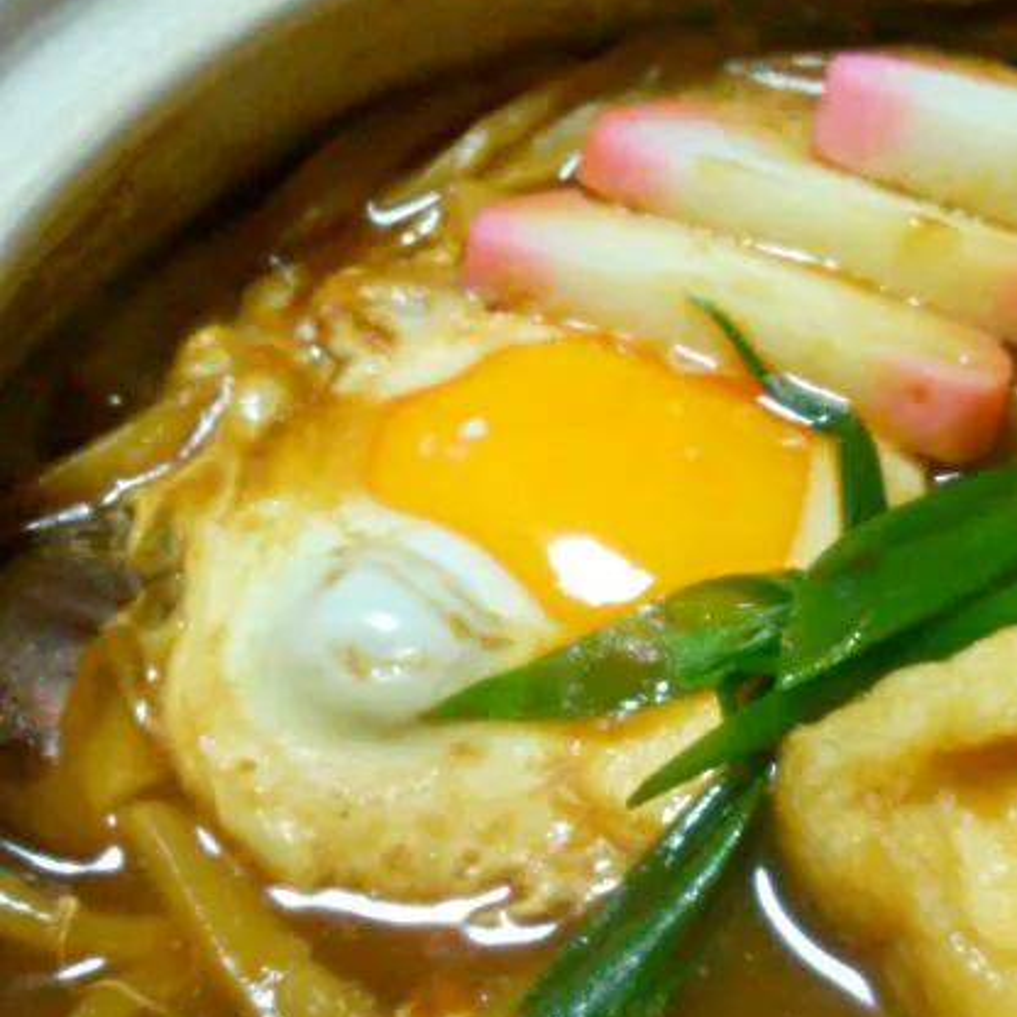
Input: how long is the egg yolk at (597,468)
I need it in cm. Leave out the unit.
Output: 4.1
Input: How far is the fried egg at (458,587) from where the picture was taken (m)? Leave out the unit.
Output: 0.319
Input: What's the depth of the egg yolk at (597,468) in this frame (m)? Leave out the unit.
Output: 0.325
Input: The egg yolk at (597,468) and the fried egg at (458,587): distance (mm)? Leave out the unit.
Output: 18
